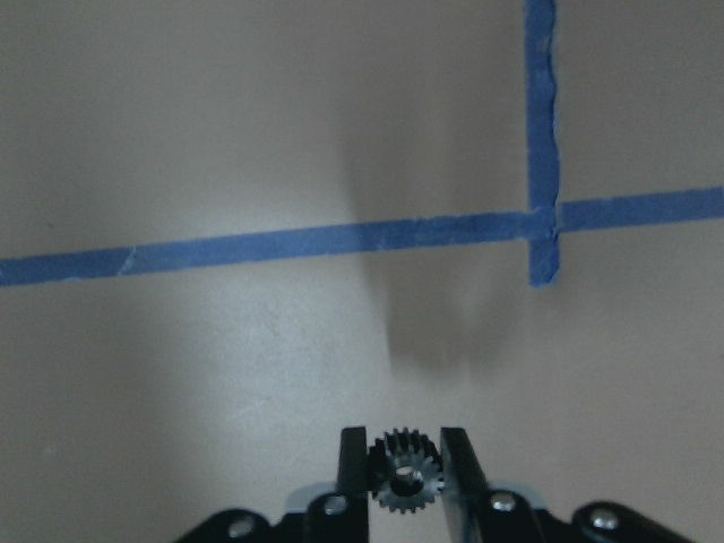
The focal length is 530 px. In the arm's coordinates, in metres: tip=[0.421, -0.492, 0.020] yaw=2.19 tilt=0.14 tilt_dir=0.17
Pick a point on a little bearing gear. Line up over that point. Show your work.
Little bearing gear: at (405, 464)
Where the gripper would land: (402, 409)
Error right in the picture ≈ 0.001 m
Error up in the picture ≈ 0.012 m (measured parallel to the ground, though from here the point appears below the landing spot)
Picture right, in the arm's axes = (cos(yaw), sin(yaw)) = (cos(2.19), sin(2.19)) = (-0.580, 0.814)
Picture up, in the arm's axes = (-sin(yaw), cos(yaw)) = (-0.814, -0.580)
Move = error right × picture right + error up × picture up = 0.001 × (-0.580, 0.814) + 0.012 × (-0.814, -0.580) = (-0.010, -0.006) m
Goal = tip + move = (0.421, -0.492) + (-0.010, -0.006) = (0.411, -0.498) m
Length of the move = √((-0.010)² + (-0.006)²) = 0.012 m
Lined up before moving (within 0.02 m)? 0.012 < 0.02, so yes
